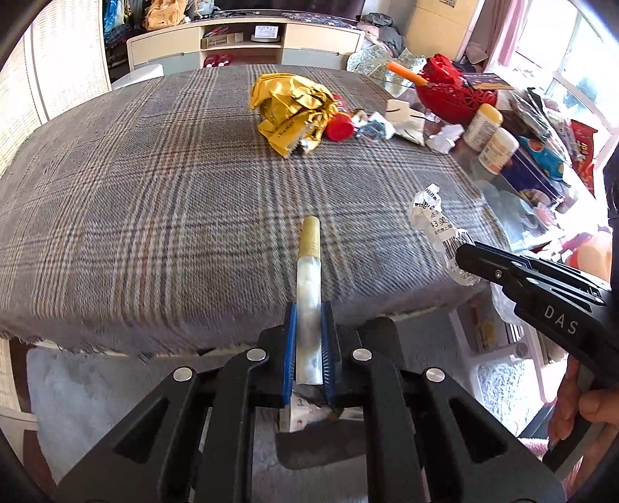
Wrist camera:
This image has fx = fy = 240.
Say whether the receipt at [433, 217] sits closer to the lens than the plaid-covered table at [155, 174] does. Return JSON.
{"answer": true}
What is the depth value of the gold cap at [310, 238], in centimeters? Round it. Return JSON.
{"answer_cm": 14}
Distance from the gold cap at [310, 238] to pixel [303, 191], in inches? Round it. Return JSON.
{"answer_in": 3}
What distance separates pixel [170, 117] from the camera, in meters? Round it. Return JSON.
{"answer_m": 0.25}
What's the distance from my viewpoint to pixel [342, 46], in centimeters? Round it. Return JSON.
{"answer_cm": 108}
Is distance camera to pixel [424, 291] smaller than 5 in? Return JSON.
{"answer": false}
